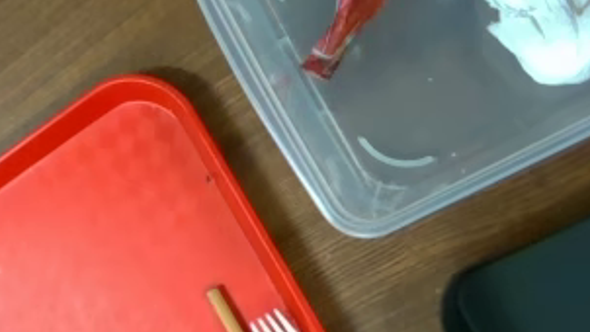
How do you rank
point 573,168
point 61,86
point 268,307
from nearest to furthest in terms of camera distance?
point 573,168 < point 268,307 < point 61,86

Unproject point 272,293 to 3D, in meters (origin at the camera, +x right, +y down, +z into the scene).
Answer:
(-0.014, 0.073, 0.364)

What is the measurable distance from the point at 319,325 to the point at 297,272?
32mm

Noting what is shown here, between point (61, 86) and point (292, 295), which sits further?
point (61, 86)

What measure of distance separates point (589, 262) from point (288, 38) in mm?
193

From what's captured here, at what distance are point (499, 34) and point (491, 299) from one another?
134 mm

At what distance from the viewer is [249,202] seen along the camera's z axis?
0.354m

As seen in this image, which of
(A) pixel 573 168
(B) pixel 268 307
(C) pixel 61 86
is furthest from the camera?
(C) pixel 61 86

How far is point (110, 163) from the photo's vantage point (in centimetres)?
38.6

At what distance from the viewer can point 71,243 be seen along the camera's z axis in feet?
1.284

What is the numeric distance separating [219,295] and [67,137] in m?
0.140

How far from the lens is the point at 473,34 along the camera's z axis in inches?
13.52

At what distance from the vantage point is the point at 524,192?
341mm

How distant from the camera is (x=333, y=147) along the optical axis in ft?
1.165

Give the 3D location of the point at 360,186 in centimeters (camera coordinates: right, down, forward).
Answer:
(3.4, 1.1, 35.5)

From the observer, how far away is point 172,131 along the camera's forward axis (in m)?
0.378

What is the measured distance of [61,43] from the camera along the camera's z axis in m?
0.398

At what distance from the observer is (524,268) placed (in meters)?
0.338

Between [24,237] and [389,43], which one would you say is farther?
[24,237]

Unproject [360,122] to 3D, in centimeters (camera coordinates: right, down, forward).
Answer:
(3.4, -2.4, 35.5)

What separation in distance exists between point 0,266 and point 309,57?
245 millimetres

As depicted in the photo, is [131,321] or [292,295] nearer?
[292,295]

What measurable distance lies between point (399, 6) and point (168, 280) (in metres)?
0.205
